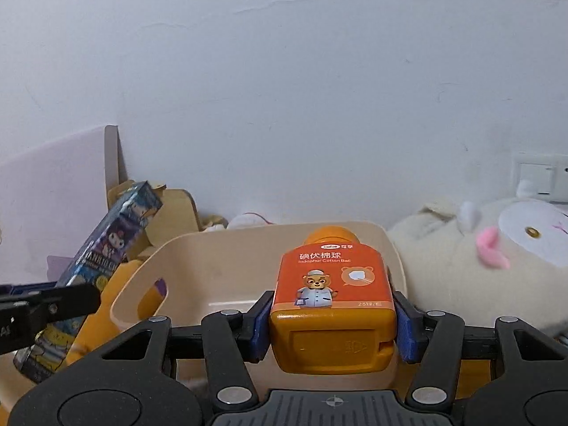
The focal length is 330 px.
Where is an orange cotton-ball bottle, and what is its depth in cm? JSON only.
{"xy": [334, 317], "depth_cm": 11.1}
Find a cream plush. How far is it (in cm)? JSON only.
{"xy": [525, 259], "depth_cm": 28.7}
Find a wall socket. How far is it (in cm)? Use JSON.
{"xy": [552, 173], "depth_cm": 49.3}
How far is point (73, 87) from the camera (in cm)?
57.0
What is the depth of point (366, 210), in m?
0.585
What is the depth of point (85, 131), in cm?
61.0
